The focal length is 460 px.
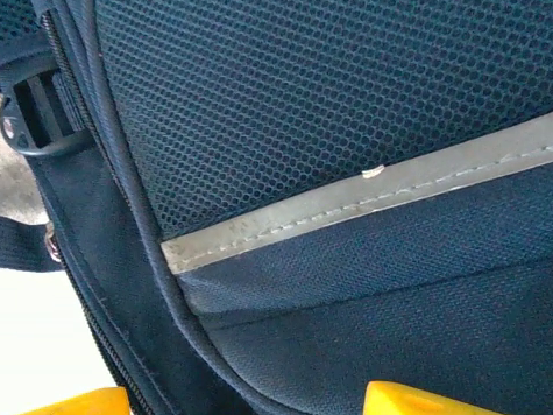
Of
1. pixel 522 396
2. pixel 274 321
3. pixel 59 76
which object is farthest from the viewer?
pixel 59 76

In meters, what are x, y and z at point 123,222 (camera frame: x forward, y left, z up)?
(0.151, 0.052, -0.005)

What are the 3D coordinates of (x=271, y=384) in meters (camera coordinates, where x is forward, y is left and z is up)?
(0.116, 0.001, -0.046)

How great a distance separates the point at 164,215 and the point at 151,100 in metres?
0.032

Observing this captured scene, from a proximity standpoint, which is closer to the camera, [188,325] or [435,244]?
[435,244]

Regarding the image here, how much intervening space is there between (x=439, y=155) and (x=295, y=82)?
0.124 feet

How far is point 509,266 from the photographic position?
98 millimetres

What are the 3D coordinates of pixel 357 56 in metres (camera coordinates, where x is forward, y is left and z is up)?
(0.107, -0.018, 0.034)

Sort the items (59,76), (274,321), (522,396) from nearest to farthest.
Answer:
(522,396) < (274,321) < (59,76)

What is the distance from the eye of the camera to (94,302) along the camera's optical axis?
0.472 ft

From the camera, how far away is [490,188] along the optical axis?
9.6cm

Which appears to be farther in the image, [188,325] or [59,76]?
[59,76]

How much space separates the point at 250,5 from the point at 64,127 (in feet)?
0.280

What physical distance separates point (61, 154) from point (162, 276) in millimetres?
71

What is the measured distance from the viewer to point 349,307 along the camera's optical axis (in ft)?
0.363

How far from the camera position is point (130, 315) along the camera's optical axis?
5.60 inches

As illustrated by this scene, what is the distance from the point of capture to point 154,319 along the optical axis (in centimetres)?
14.2

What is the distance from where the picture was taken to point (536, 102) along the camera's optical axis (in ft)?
0.308

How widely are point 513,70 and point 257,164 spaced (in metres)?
0.058

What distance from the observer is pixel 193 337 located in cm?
12.2

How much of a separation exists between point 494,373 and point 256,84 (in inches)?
3.36

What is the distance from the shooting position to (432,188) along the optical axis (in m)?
0.100

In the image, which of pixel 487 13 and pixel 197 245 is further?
pixel 197 245
